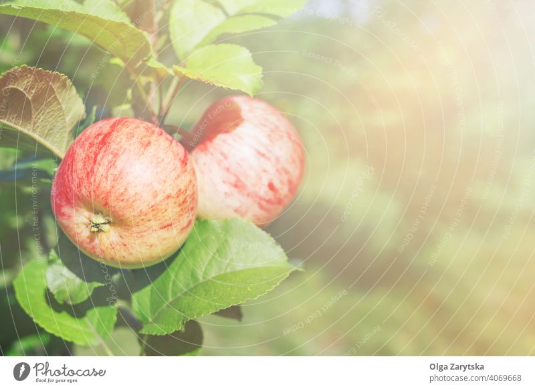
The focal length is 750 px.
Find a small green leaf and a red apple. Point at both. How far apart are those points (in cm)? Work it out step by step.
Small green leaf: at (211, 275), depth ≈ 36.0 cm
Red apple: at (125, 192), depth ≈ 33.1 cm
Difference across the image ≈ 5.4 cm
Depth difference = 36.0 - 33.1 = 2.9 cm
Distance = sqrt(difference across the image^2 + depth difference^2) = sqrt(5.4^2 + 2.9^2) = 6.1 cm
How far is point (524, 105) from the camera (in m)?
0.474
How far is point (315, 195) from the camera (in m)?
0.451
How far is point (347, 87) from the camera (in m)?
0.453
